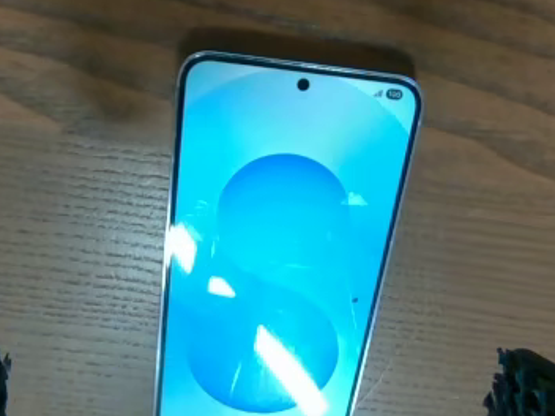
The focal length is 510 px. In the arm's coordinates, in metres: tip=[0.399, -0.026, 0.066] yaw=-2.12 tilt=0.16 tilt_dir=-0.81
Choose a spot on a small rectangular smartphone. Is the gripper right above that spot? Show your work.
Small rectangular smartphone: at (295, 131)
Spot straight below the gripper: (236, 242)
Error right in the image ≈ 0.018 m
Error up in the image ≈ 0.034 m
Image right, in the arm's axes = (cos(yaw), sin(yaw)) = (cos(-2.12), sin(-2.12)) = (-0.522, -0.853)
Image up, in the arm's axes = (-sin(yaw), cos(yaw)) = (0.853, -0.522)
Move = error right × image right + error up × image up = 0.018 × (-0.522, -0.853) + 0.034 × (0.853, -0.522) = (0.020, -0.033) m
Target = tip + move = (0.399, -0.026) + (0.020, -0.033) = (0.419, -0.059) m
Distance to move = √(0.020² + (-0.033)²) = 0.039 m
Lined up (within 0.02 m)? 0.039 ≥ 0.02, so no
